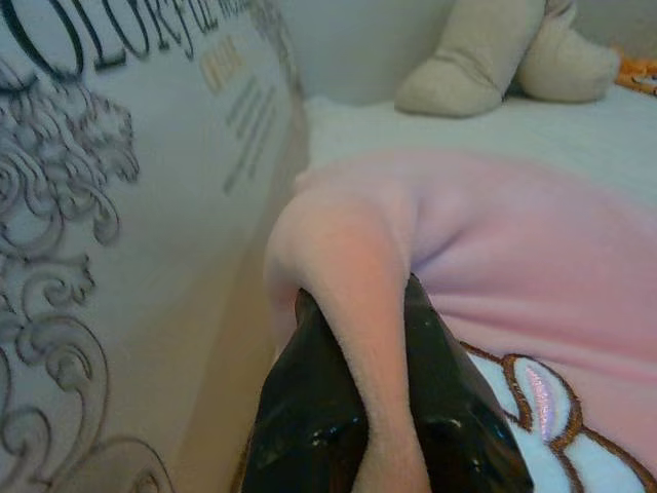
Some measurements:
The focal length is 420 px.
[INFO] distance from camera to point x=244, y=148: 43 cm
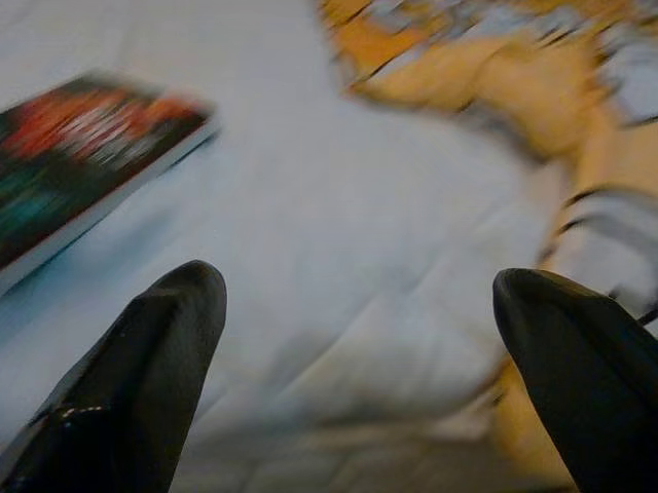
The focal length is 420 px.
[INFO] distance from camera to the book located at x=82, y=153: 30 cm
